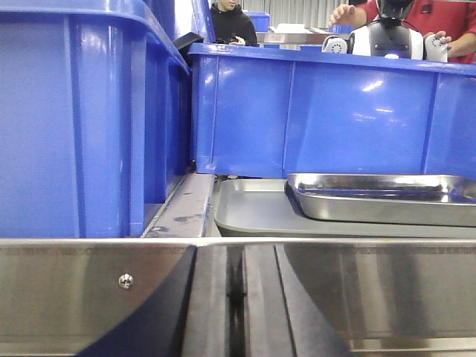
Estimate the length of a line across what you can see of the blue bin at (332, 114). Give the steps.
Actual span ≈ 16.1 cm
Endpoints: (330, 172), (335, 53)
Apparent span = √((335 − 330)² + (172 − 53)²) = 119 px
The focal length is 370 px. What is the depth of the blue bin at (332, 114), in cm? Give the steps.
Distance = focal length × actual span / apparent span = 370 × 16.1 / 119 = 50.1 cm
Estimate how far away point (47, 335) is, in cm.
22.7
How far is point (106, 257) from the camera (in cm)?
24.0
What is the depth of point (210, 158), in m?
0.507
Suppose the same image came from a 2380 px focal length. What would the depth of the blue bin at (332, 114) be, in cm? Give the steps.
Distance = focal length × actual span / apparent span = 2380 × 16.1 / 119 = 322.0 cm
